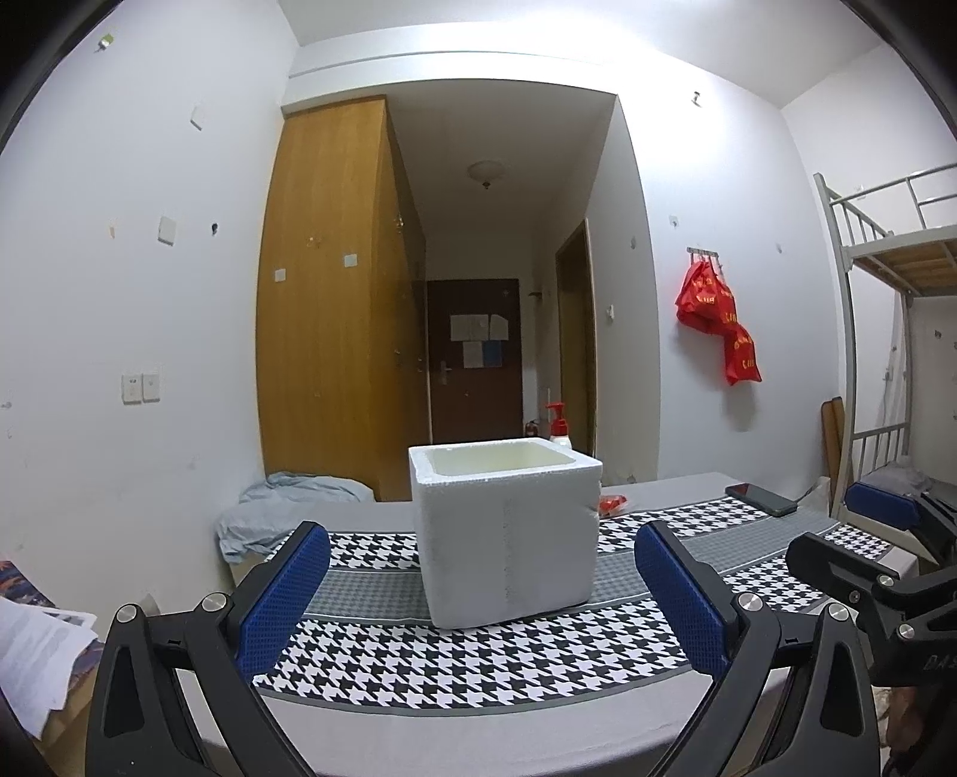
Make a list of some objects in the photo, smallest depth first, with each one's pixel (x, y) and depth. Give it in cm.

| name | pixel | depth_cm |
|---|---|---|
| white styrofoam box | [506, 530] | 32.2 |
| black smartphone | [775, 505] | 50.1 |
| red plastic wrapper | [609, 505] | 59.7 |
| light blue cloth | [267, 511] | 120.5 |
| red plastic bag | [704, 303] | 133.9 |
| red plastic bag | [740, 364] | 142.1 |
| wooden wardrobe | [341, 373] | 152.7 |
| white ceiling lamp | [484, 172] | 236.9 |
| brown door | [573, 271] | 281.4 |
| white paper sheet | [465, 327] | 404.0 |
| white paper sheet | [499, 326] | 405.5 |
| white paper sheet | [472, 351] | 407.5 |
| brown door | [476, 386] | 412.0 |

